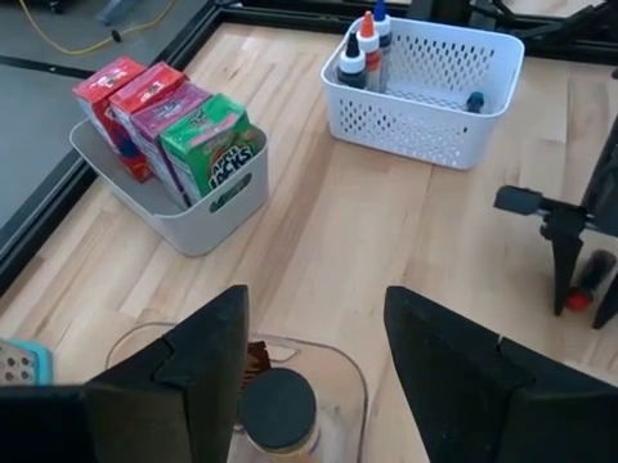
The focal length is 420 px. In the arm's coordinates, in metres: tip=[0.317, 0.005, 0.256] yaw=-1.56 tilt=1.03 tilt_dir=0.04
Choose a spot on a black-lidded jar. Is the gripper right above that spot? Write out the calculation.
Black-lidded jar: pixel (278, 410)
Spot straight below the gripper: below the picture
Gap right in the picture: about -0.022 m
Gap up in the picture: about 0.019 m
Picture right, in the arm's axes = (cos(yaw), sin(yaw)) = (cos(-1.56), sin(-1.56)) = (0.011, -1.000)
Picture up, in the arm's axes = (-sin(yaw), cos(yaw)) = (1.000, 0.011)
Move = gap right * picture right + gap up * picture up = -0.022 * (0.011, -1.000) + 0.019 * (1.000, 0.011) = (0.019, 0.022) m
Target = tip + move = (0.317, 0.005) + (0.019, 0.022) = (0.336, 0.027) m
Length of the move = sqrt(0.019^2 + 0.022^2) = 0.029 m
Lined up (within 0.02 m)? 0.029 >= 0.02, so no
